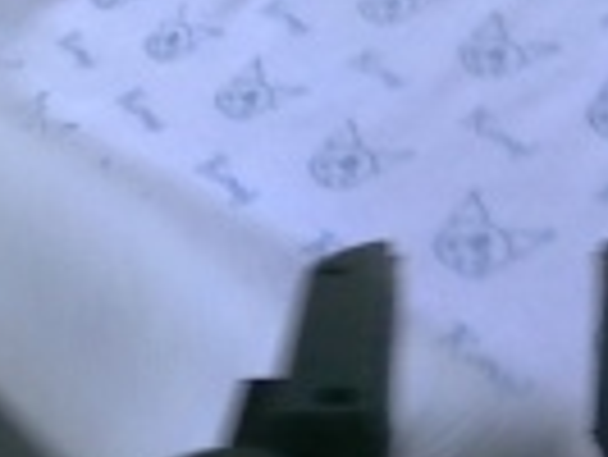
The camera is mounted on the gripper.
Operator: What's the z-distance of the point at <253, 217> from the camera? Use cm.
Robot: 28.7 centimeters
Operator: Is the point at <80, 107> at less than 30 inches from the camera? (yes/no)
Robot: Yes
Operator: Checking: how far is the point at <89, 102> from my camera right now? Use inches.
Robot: 13.8 inches
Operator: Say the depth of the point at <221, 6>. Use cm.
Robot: 37.1 centimeters
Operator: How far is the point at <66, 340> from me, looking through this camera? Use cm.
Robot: 17.7 centimeters
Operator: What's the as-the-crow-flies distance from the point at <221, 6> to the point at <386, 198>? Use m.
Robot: 0.130 meters
